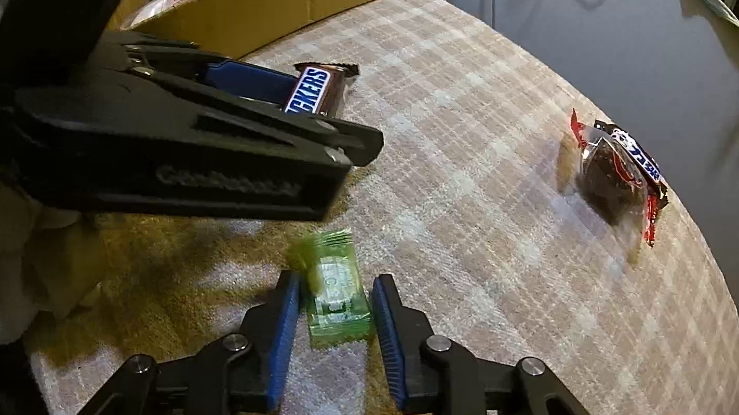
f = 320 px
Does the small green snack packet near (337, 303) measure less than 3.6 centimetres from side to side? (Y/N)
Y

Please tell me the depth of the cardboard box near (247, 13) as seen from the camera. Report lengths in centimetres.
~18.2 centimetres

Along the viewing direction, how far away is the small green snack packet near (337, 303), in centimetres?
~11.6 centimetres

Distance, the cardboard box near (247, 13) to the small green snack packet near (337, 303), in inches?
~7.3 inches

